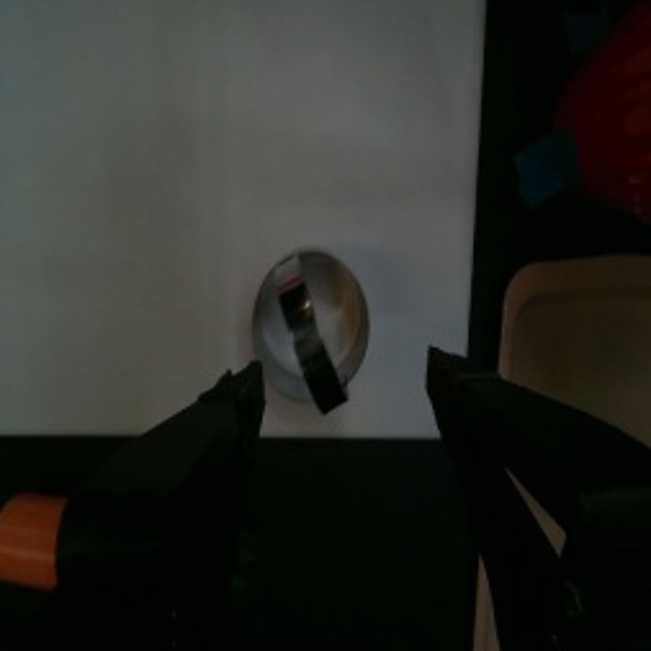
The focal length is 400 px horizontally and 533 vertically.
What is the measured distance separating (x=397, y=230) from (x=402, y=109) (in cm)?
4.7

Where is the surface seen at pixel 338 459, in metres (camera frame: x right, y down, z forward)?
(0.007, 0.058, 0.233)

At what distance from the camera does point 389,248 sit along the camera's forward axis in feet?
0.724

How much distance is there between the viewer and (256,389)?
13.7 centimetres

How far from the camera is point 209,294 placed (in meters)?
0.218

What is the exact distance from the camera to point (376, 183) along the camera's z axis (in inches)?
8.49

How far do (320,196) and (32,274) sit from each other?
155 millimetres

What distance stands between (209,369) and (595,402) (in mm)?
219

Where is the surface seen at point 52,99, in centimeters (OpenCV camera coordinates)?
(-13.7, -8.5, 20.0)

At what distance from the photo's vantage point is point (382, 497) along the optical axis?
0.783ft

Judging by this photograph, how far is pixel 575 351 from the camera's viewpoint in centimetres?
22.5

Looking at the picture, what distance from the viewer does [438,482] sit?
239mm

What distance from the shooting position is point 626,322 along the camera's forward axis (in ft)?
0.740

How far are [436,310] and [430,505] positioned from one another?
0.089 meters

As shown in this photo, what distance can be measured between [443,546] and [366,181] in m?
0.169

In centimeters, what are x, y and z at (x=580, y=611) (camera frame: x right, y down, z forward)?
(4.6, 3.8, 7.2)

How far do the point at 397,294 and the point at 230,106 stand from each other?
0.116 m

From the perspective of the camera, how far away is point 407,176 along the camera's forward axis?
216 millimetres
